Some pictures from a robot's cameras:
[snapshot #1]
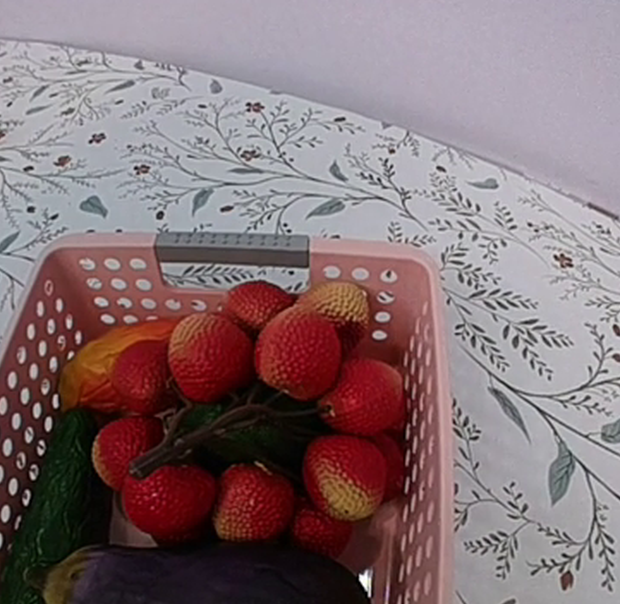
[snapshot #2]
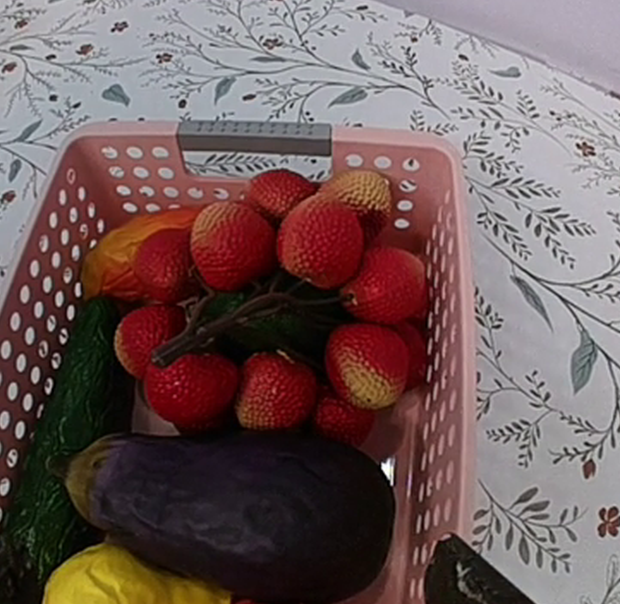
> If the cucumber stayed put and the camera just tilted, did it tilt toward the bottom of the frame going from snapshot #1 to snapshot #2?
yes
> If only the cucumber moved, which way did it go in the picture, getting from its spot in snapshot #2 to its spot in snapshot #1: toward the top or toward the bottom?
toward the bottom
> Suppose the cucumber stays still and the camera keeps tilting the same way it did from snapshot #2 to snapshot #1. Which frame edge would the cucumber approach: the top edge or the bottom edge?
the bottom edge
